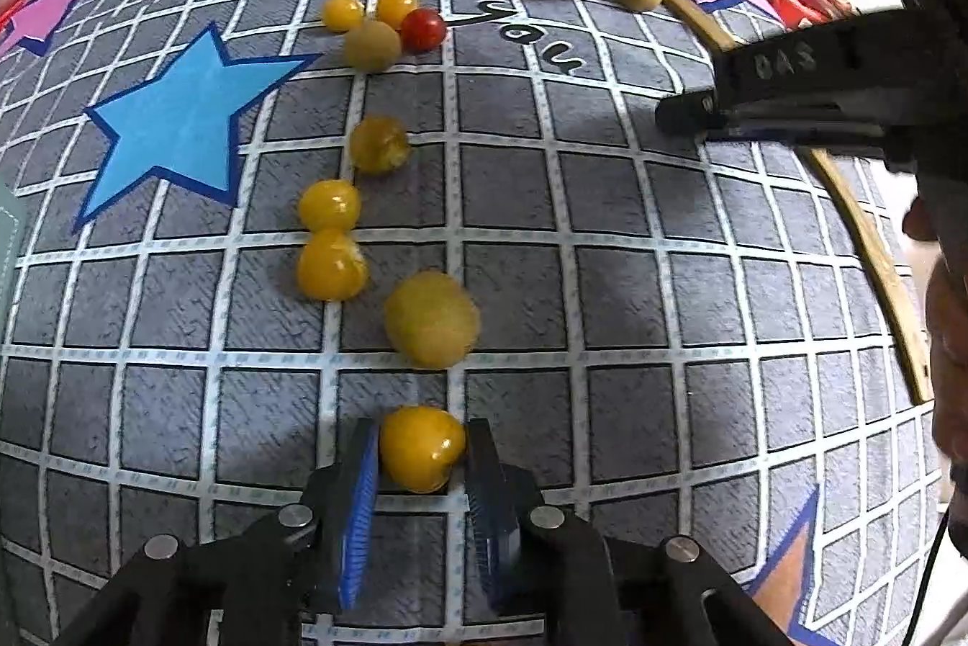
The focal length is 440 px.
How wide is the yellow-green fruit at (432, 317) where the fingers would close on it (m)? Return JSON.

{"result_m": 0.025}

What's nearer the camera in this picture, the yellow-green fruit at (432, 317) or the red cherry tomato at (424, 29)? Return JSON.

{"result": "yellow-green fruit"}

